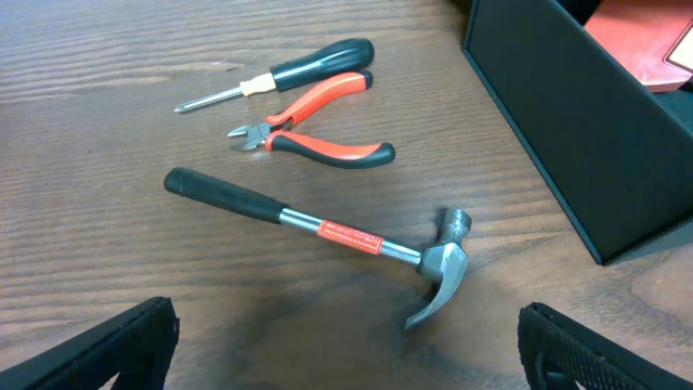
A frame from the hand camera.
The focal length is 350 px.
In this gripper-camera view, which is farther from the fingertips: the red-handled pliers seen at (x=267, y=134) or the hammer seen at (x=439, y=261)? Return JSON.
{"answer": "red-handled pliers"}
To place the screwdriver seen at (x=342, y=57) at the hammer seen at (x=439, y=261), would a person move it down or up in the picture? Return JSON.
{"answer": "down"}
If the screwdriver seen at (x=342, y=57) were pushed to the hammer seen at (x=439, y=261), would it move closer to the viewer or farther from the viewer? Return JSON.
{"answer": "closer"}
